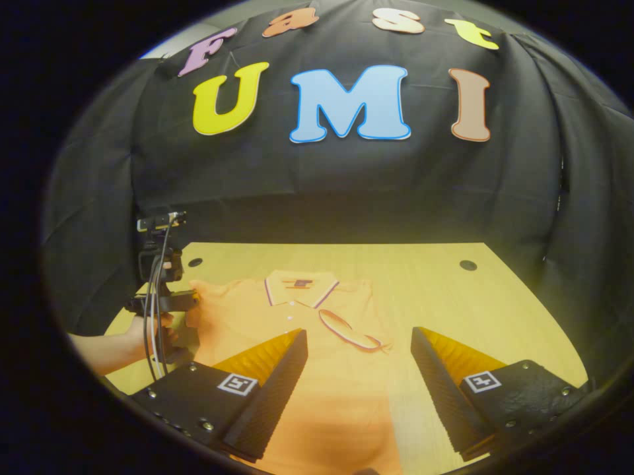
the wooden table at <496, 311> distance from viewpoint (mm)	304
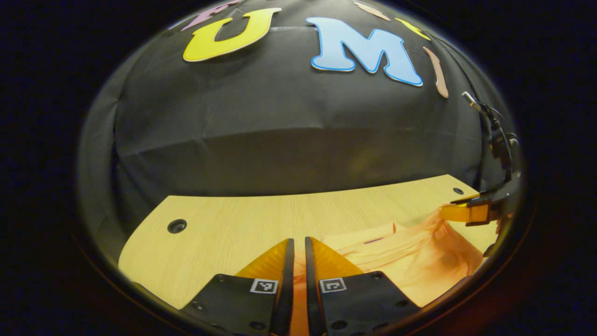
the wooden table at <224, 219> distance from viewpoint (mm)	270
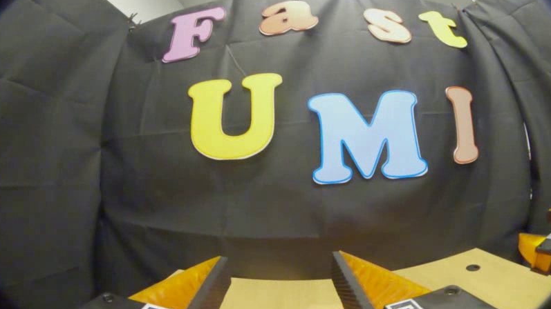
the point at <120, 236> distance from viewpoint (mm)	715
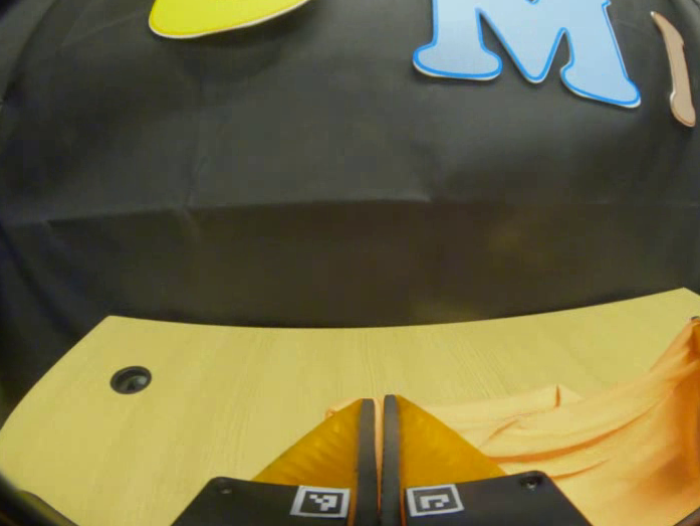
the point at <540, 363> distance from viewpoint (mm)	299
